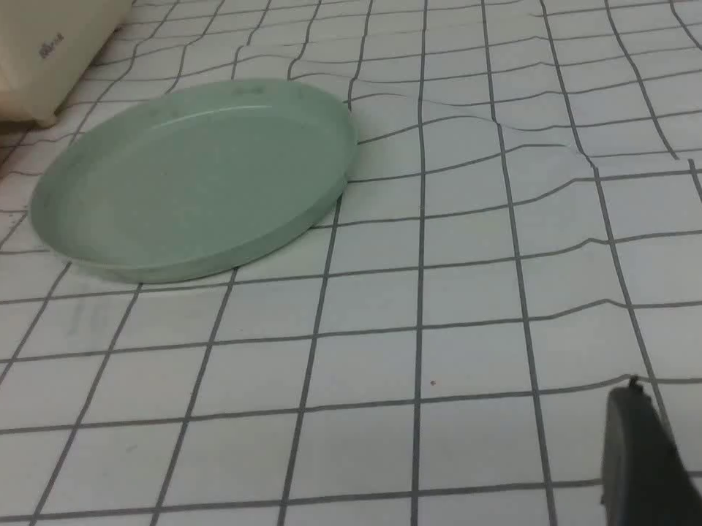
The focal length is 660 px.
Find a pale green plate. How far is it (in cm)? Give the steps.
Location: (200, 180)
Edges: (39, 236), (354, 129)
Apparent size = √((354 - 39)² + (236 - 129)²) = 333 px
True size ≈ 18.2 cm
Depth = focal length · true size / apparent size = 660 · 18.2 / 333 = 36.1 cm
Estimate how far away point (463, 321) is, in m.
0.295
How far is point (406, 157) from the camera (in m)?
0.394
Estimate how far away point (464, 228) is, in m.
0.341
